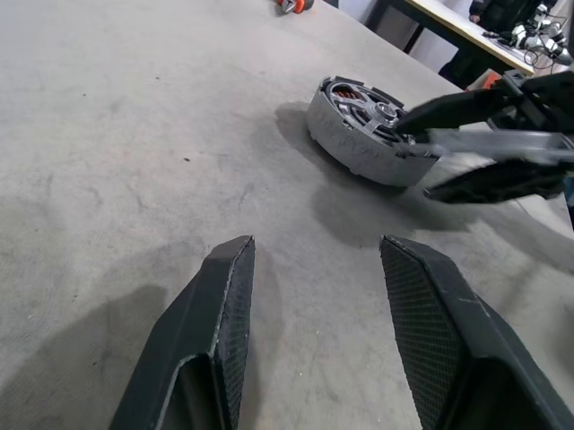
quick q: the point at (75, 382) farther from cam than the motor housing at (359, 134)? No.
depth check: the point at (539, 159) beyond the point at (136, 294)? Yes.
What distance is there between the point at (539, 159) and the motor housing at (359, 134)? 9.3cm.
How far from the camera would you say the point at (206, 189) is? 15.8cm.
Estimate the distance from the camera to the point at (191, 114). 19.5cm.
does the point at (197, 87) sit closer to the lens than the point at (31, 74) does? No.
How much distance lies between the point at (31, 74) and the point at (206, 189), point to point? 10.0cm.
